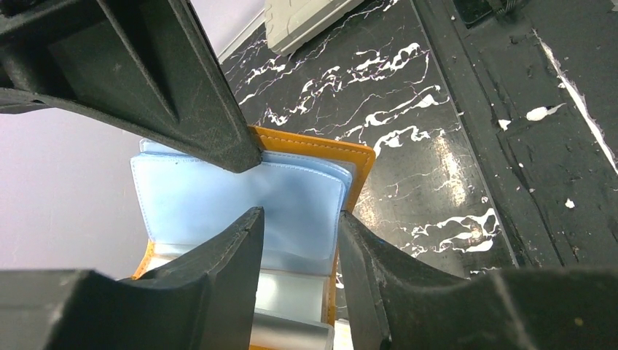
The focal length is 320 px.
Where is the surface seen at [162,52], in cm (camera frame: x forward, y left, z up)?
(11.9, 5.3, 4.8)

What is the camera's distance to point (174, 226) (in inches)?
5.86

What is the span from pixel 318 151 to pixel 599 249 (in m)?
0.281

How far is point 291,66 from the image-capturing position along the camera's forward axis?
56.8 cm

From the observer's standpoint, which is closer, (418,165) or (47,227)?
(418,165)

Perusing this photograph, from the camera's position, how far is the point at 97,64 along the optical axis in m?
0.118

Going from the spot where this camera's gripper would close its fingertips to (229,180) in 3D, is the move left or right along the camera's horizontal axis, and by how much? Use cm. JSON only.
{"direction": "left", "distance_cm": 3.0}

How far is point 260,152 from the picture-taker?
13.3 cm

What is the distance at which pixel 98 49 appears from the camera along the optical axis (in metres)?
0.116

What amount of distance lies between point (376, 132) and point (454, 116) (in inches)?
3.91

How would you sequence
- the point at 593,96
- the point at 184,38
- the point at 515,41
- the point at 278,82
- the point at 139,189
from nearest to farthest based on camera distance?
the point at 184,38, the point at 139,189, the point at 593,96, the point at 515,41, the point at 278,82

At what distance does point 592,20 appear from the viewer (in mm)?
289

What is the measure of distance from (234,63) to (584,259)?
26.41 inches

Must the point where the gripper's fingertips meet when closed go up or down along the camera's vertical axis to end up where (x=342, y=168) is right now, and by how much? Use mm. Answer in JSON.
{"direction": "up", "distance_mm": 22}

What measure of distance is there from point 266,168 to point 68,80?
0.269 ft

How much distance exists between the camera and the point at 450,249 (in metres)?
0.336

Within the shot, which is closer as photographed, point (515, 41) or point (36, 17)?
point (36, 17)

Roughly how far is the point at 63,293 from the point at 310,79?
529 mm

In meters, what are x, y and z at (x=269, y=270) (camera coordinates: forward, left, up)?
(0.163, 0.018, -0.048)

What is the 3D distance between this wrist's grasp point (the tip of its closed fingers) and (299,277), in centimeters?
3.5

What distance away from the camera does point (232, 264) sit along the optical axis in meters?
0.085

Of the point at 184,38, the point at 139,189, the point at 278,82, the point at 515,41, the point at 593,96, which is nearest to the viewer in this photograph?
the point at 184,38

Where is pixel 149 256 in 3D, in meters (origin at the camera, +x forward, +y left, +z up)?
(0.157, 0.077, -0.039)

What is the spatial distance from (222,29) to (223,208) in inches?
29.22

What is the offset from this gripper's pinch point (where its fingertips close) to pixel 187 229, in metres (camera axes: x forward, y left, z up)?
(0.001, 0.053, -0.007)

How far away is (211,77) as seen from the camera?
12.0 centimetres

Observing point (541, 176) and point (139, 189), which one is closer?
point (139, 189)
